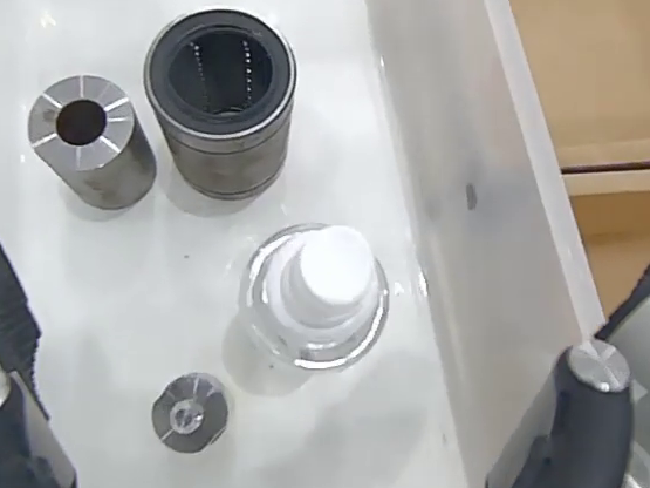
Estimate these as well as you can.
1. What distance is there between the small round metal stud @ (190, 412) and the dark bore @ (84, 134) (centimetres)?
Approx. 10.9 cm
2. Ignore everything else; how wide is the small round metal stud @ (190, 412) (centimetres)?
Approx. 2.5 cm
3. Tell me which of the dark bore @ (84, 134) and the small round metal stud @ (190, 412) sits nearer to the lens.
The small round metal stud
